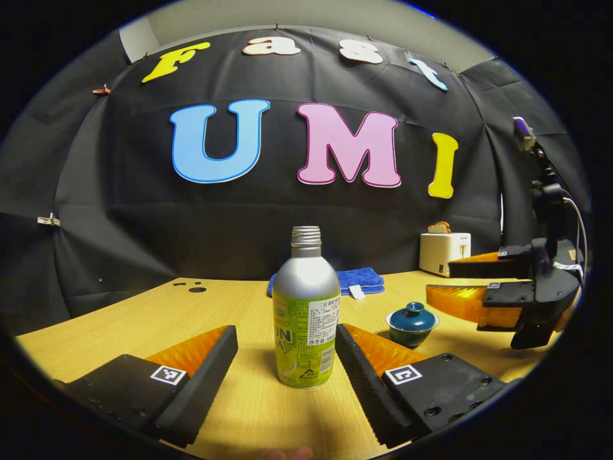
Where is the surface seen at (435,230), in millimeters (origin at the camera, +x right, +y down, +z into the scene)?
(467, -1, 629)

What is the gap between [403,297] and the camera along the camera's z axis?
0.43m

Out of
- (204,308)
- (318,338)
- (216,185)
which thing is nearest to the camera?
(318,338)

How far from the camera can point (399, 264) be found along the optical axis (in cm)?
64.0

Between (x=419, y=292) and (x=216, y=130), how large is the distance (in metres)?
0.77

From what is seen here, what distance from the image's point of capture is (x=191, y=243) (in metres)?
0.53

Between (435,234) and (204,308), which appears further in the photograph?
(435,234)

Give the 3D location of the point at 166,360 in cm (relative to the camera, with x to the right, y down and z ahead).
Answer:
(-7.4, 8.2, 7.0)

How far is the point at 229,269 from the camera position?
563 millimetres

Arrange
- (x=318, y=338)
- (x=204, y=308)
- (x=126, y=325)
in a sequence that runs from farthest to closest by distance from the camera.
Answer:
(x=204, y=308) → (x=126, y=325) → (x=318, y=338)

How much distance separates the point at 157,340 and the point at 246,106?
0.70 meters

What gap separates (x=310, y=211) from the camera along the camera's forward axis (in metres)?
0.57

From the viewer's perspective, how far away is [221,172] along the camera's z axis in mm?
510

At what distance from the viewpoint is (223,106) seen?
487 mm

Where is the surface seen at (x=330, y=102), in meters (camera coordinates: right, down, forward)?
(0.090, -0.465, 0.537)

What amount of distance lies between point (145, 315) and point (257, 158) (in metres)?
0.53

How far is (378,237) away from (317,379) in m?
0.52

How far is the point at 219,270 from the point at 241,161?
366 millimetres

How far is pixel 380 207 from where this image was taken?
60.4 cm

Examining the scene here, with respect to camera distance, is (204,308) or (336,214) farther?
(336,214)

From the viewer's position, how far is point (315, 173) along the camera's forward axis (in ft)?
1.83

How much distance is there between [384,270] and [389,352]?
582 millimetres

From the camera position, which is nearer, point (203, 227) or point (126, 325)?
point (126, 325)
